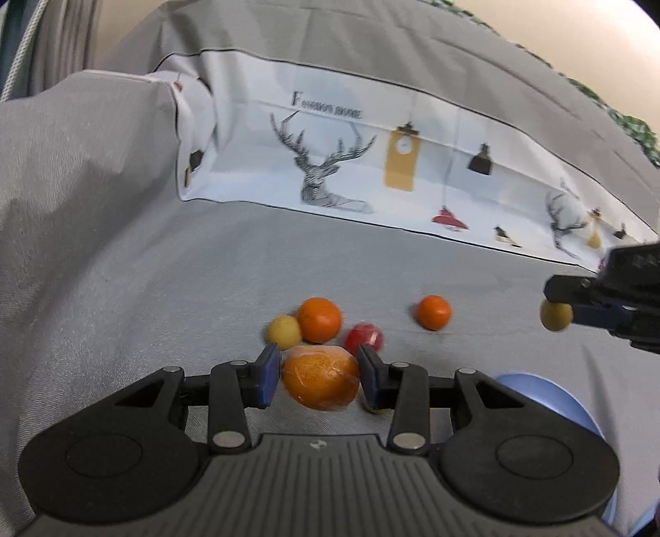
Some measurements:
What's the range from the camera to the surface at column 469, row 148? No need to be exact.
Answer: 518 mm
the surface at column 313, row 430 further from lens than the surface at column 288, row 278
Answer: no
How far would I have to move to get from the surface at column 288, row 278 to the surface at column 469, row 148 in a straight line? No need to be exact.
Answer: 459 mm
